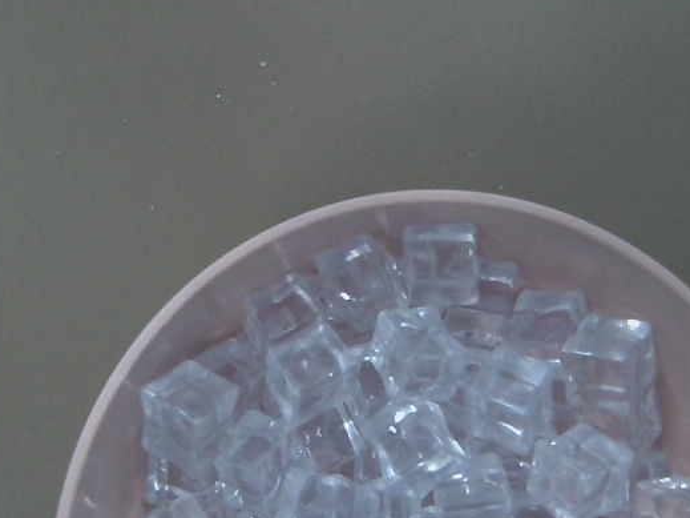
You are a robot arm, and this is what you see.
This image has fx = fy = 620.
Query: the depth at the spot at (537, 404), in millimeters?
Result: Approx. 196 mm.
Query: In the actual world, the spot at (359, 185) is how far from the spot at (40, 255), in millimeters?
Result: Approx. 143 mm.
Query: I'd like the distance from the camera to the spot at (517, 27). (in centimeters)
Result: Approx. 29.1 cm.
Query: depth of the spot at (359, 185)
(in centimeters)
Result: Approx. 27.6 cm.
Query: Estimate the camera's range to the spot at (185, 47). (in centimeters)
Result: Approx. 28.1 cm.
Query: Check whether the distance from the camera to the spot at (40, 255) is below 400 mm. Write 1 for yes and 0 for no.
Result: 1
